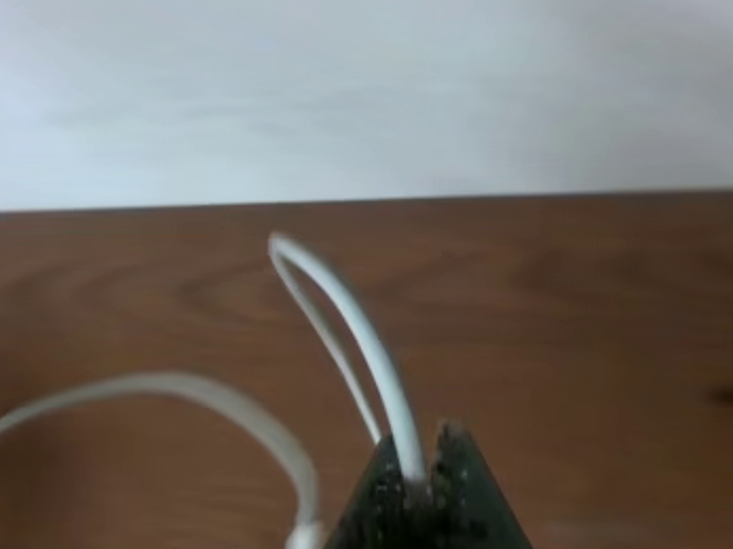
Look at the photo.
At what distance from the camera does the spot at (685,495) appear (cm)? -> 51.1 cm.
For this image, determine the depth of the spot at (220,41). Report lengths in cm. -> 55.2 cm.
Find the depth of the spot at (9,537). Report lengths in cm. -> 62.1 cm.
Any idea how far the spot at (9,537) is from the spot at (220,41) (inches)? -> 18.3 in.
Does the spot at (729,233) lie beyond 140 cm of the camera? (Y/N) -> N.
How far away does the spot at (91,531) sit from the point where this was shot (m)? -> 0.606 m.
